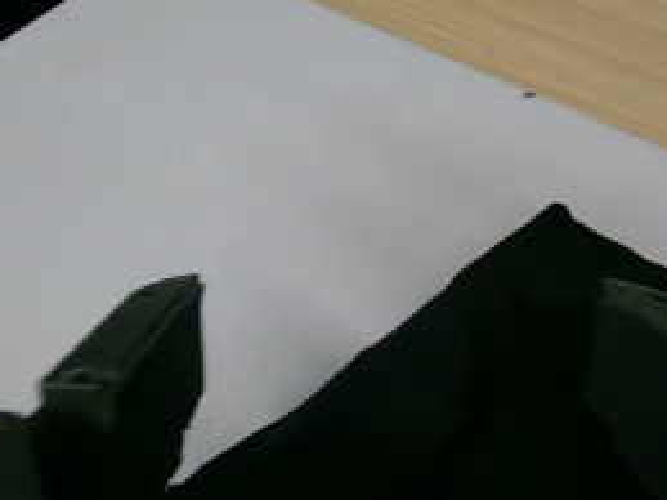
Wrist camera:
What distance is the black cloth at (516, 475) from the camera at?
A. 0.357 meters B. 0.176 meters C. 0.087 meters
C
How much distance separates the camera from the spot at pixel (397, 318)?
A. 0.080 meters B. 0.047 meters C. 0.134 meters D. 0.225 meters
C
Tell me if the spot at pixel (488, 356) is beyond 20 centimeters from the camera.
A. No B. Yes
A
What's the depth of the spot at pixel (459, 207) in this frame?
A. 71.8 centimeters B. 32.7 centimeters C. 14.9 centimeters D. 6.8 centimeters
C
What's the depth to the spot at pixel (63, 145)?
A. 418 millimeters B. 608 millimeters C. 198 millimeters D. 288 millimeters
C
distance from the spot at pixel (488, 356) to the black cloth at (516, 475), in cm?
2.0 centimeters
